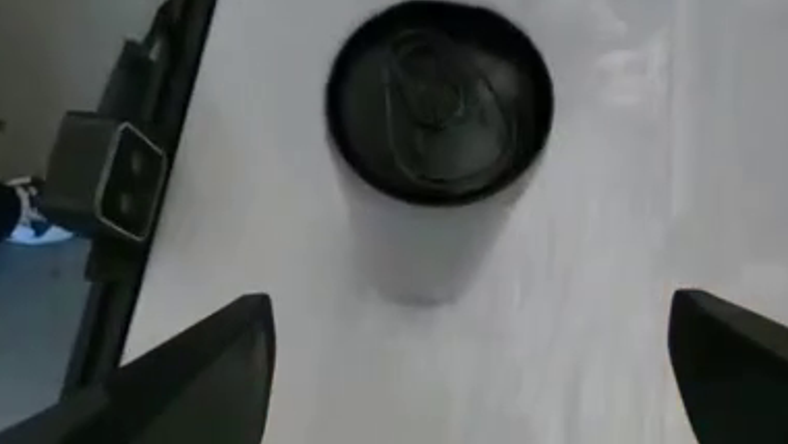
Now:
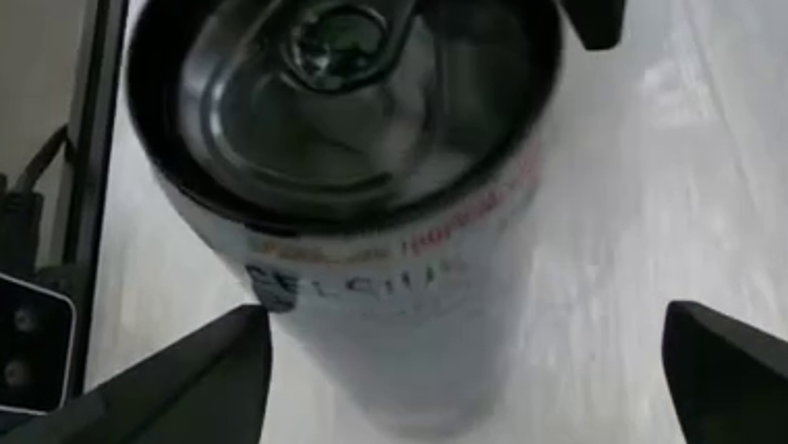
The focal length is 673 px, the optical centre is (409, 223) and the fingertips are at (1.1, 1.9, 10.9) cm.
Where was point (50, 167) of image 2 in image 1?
[158, 38]
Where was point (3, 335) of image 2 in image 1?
[124, 171]
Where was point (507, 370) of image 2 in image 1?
[474, 276]
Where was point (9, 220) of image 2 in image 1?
[134, 79]
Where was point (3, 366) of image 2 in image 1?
[120, 195]
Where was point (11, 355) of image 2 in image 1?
[124, 188]
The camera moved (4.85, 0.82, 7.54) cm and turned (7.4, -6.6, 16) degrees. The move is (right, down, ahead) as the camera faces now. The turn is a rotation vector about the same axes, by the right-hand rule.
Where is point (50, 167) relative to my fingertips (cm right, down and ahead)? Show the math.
In image 1: (158, 38)
Lens distortion: small
Without the rotation = (158, 38) rotated by (-7.4, 6.6, -16) degrees = (219, 194)
Parallax in x = 219 - 50 = 169 px
Pixels from centre = 219 - 409 = -190 px
Depth = (focal length · move right - pixels from centre · move ahead) / parallax = (673 · 4.85 - (-190) · 7.54) / 169 = (3264.05 - (-1432.6)) / 169 = 4696.65 / 169 = 27.8 cm
Right of the camera ≈ -15.0 cm
Down from the camera ≈ -2.4 cm
Offset = (right, down, depth) - fingertips = (-15.0, -2.4, 27.8) - (1.1, 1.9, 10.9) = (-16.1, -4.3, 16.9) cm
Between the fingers? no
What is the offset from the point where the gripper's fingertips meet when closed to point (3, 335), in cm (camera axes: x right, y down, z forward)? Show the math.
In image 1: (124, 171)
Lens distortion: small
Without the rotation = (124, 171) rotated by (-7.4, 6.6, -16) degrees = (218, 325)
Parallax in x = 218 - 3 = 215 px
Pixels from centre = 218 - 409 = -191 px
Depth = (focal length · move right - pixels from centre · move ahead) / parallax = (673 · 4.85 - (-191) · 7.54) / 215 = (3264.05 - (-1440.14)) / 215 = 4704.19 / 215 = 21.9 cm
Right of the camera ≈ -13.4 cm
Down from the camera ≈ 3.7 cm
Offset = (right, down, depth) - fingertips = (-13.4, 3.7, 21.9) - (1.1, 1.9, 10.9) = (-14.5, 1.8, 11.0) cm
Between the fingers? no
